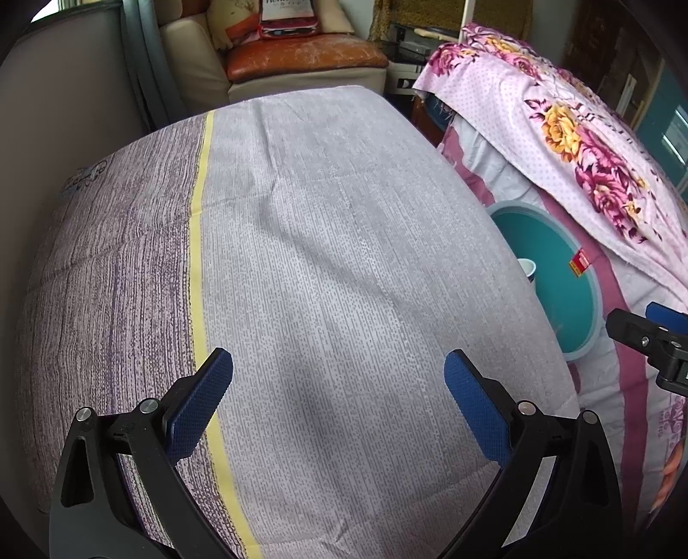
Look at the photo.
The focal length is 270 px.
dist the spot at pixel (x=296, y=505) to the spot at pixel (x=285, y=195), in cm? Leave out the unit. 22.4
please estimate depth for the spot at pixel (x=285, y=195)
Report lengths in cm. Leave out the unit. 21.1
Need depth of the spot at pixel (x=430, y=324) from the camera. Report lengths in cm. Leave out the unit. 16.1
